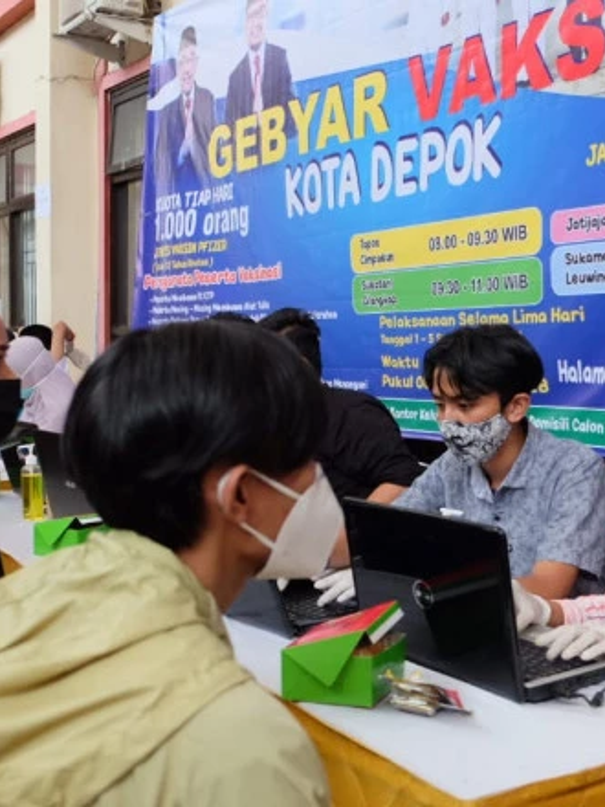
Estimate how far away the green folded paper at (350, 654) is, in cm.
129.9
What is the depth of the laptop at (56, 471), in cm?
261.0
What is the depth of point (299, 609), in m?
1.67
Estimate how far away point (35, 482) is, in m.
2.75
